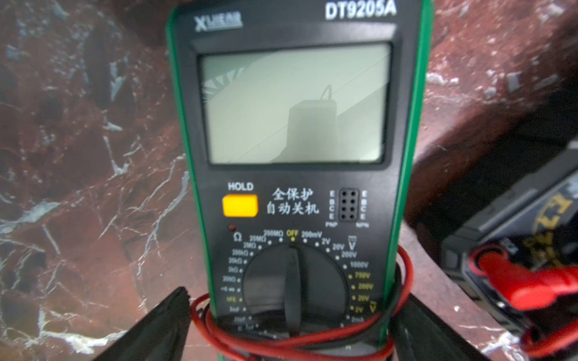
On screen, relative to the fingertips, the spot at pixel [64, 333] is lower.
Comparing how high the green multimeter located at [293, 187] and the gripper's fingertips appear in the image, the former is higher.
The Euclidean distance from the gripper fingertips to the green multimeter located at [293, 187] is 2.1 in.
